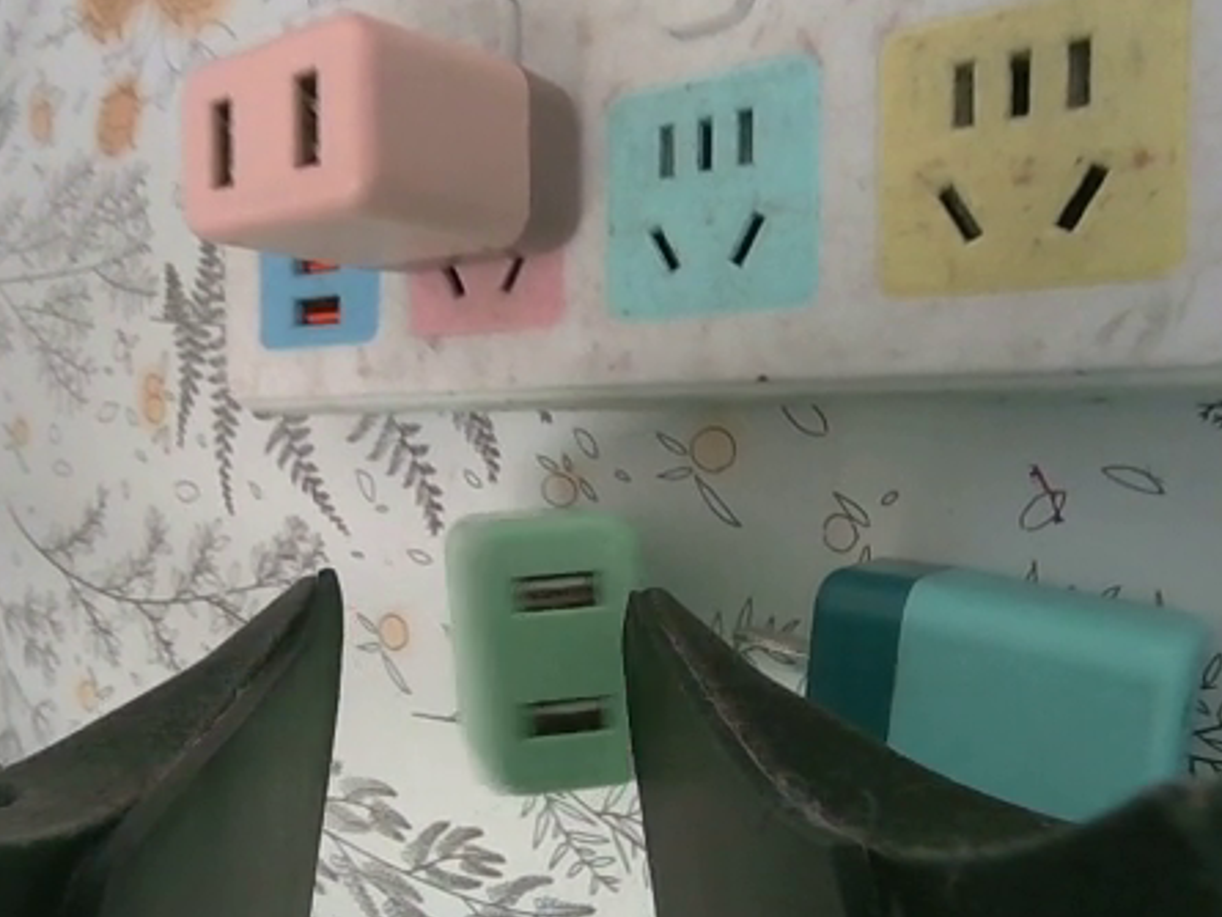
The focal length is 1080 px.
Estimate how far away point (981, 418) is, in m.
0.158
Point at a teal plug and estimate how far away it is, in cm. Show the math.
Location: (539, 586)
Endpoints: (540, 514), (540, 792)
Size in the image = 792 - 514 = 278 px
Actual size ~ 4.3 cm
Distance = focal length * actual size / size in the image = 1080 * 4.3 / 278 = 16.7 cm
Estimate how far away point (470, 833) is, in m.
0.227
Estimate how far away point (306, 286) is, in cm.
20.9
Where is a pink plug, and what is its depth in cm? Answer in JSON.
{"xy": [358, 141], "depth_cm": 13.3}
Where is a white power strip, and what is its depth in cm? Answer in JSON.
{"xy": [1033, 135], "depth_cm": 12.5}
